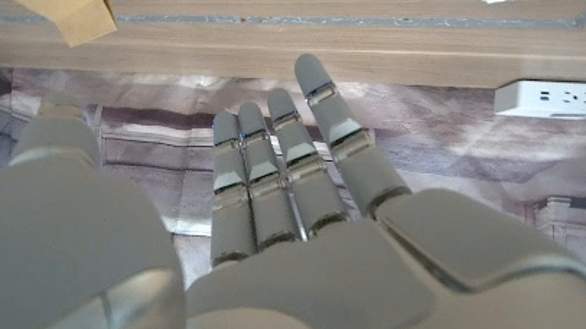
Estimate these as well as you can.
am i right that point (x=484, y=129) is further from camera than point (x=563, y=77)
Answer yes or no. yes
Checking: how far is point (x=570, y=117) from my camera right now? 24.9 inches
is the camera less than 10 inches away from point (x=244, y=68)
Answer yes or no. no
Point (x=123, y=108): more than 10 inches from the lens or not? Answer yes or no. yes
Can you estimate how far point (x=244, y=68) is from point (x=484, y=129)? 18.7 inches
